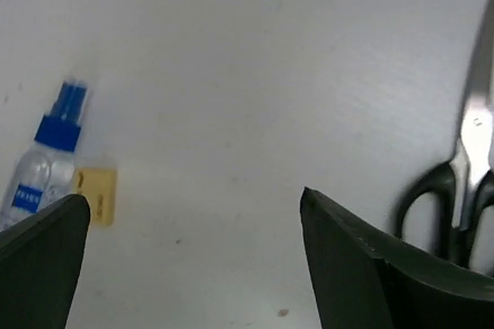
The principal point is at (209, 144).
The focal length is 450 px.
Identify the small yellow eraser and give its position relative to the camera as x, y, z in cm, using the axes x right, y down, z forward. -6.4, 2.2, 25.3
